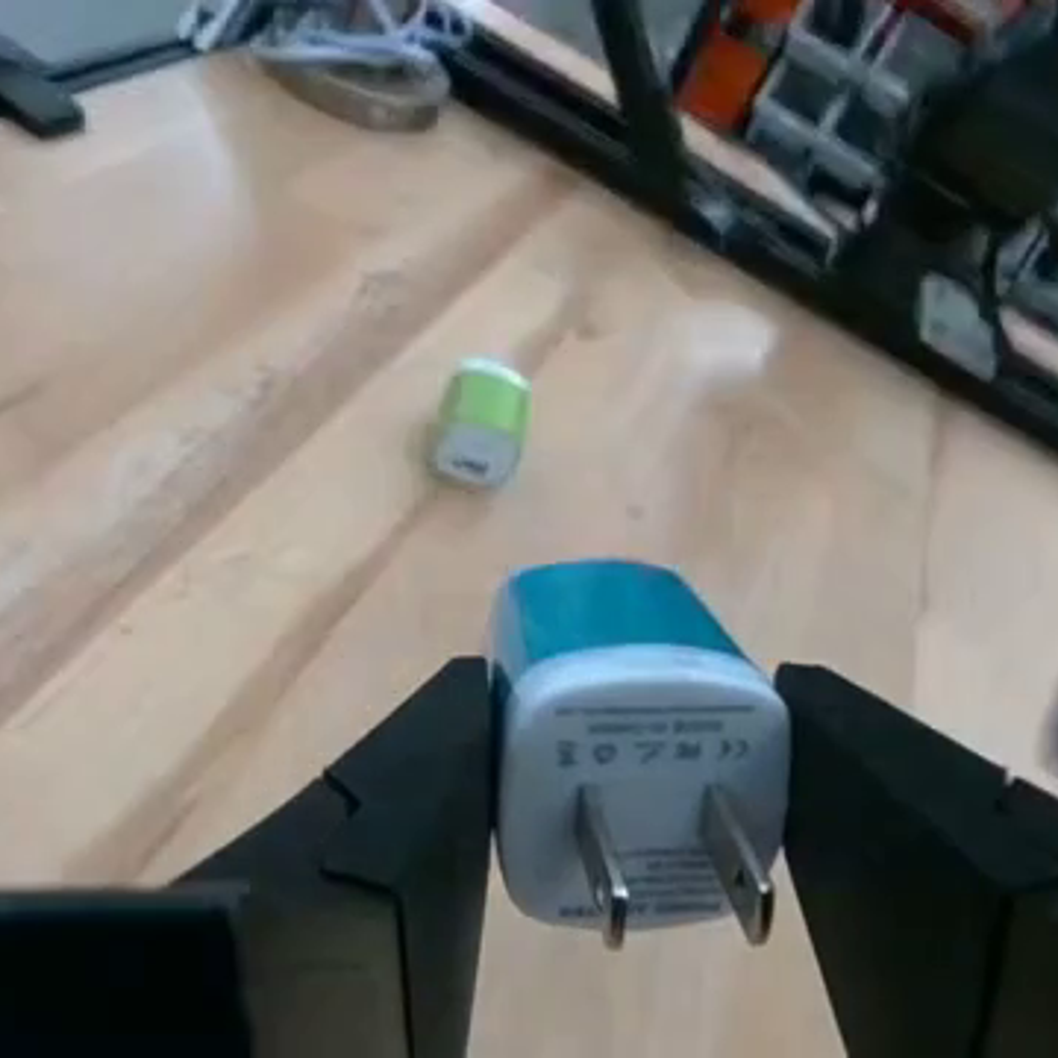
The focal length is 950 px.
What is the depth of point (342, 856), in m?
0.062
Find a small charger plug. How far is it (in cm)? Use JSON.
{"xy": [627, 733], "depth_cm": 9.1}
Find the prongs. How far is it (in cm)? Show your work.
Pixel: (733, 856)
Edge pixels: (703, 797), (769, 928)
Size in the image = √((769 − 703)² + (928 − 797)²) = 147 px
Physical size ≈ 1.3 cm
Distance = focal length × physical size ÷ size in the image = 950 × 1.3 ÷ 147 = 8.4 cm
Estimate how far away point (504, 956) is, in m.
0.226
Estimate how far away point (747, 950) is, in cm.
25.3
